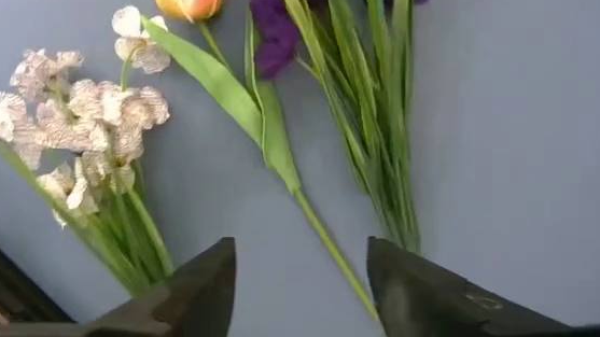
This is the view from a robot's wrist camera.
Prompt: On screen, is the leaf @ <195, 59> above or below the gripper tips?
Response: above

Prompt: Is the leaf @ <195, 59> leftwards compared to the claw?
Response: yes

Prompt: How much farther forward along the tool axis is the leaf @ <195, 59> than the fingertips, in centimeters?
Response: 9.7 cm

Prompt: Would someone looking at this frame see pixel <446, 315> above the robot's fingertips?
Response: no

